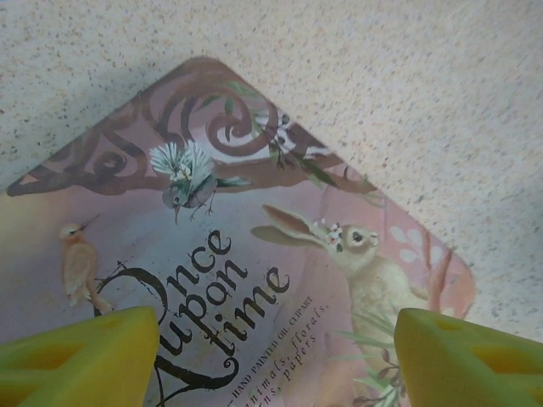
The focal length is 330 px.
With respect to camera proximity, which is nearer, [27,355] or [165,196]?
[27,355]

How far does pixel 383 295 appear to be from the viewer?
139mm

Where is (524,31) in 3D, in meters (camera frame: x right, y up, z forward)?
(0.276, 0.187, 0.357)

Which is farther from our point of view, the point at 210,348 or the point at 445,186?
the point at 445,186

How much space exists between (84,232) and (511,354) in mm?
139

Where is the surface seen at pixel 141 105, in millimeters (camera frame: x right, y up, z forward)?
(-60, 45, 152)

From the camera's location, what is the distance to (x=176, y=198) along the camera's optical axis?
0.14m

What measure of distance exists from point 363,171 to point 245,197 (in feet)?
0.47

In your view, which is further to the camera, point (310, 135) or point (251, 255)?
point (310, 135)

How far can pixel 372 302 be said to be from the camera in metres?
0.14

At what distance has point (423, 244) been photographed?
15.0 centimetres

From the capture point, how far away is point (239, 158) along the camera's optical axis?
5.92 inches

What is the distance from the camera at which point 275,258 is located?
0.14m

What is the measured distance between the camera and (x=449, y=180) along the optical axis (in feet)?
0.89

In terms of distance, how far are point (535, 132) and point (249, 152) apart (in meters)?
0.30

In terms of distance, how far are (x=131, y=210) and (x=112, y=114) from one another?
0.05 m

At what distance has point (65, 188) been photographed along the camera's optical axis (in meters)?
0.13
